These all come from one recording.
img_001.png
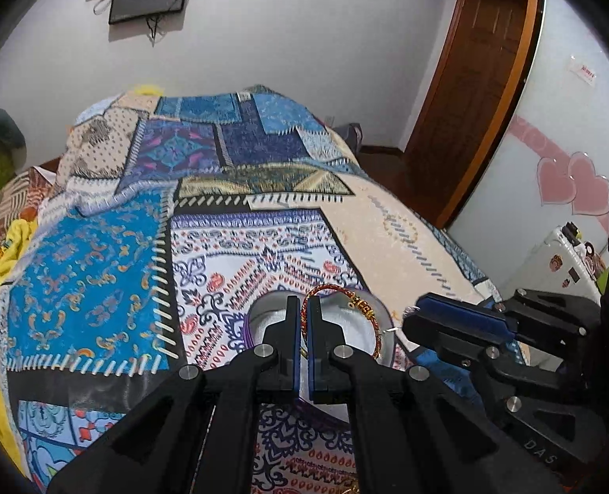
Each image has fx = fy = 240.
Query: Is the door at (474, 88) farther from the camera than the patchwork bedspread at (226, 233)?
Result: Yes
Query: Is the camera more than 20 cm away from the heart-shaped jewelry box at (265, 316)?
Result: No
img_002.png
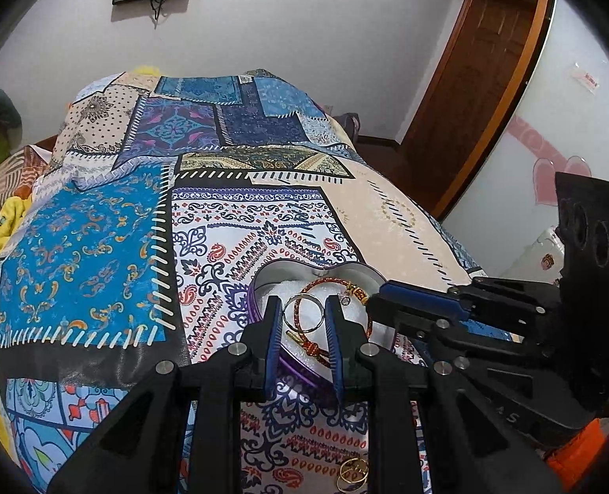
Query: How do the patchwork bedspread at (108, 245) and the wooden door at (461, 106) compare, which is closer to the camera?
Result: patchwork bedspread
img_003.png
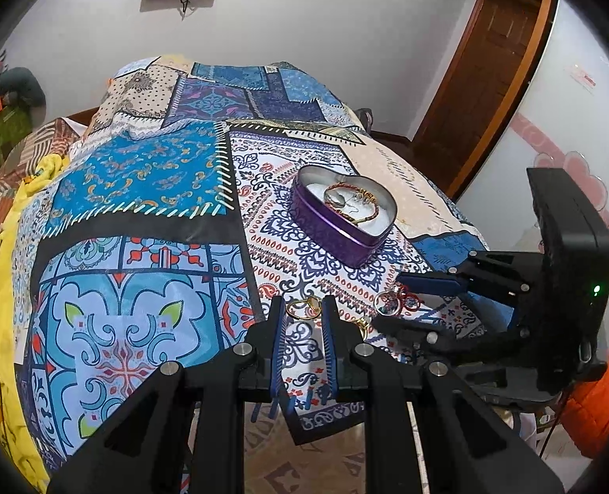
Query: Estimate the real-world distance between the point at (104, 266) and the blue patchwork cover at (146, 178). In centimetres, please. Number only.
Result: 11.2
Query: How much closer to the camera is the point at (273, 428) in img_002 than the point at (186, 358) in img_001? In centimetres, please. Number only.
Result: 3.2
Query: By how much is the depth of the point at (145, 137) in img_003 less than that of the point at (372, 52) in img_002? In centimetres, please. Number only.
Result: 89.2
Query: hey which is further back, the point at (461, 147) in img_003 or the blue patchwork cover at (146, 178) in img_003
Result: point at (461, 147) in img_003
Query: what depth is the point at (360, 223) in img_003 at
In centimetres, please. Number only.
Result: 19.6
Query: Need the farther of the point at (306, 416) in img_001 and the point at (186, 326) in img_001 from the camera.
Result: point at (186, 326) in img_001
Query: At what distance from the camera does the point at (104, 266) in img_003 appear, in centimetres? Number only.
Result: 12.1
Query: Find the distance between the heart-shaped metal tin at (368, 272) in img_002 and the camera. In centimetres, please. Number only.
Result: 17.3
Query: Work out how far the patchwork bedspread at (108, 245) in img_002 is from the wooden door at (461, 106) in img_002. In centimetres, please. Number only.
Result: 200.3
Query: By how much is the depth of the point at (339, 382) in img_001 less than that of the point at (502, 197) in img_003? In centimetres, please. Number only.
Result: 76.6
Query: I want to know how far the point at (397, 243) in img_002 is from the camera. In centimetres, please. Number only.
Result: 26.7
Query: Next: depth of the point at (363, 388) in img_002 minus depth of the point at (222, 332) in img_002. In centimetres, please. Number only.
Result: -7.9
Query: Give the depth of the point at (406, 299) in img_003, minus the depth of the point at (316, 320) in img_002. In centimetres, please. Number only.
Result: 3.5
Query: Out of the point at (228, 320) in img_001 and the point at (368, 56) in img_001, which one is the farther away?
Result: point at (368, 56) in img_001
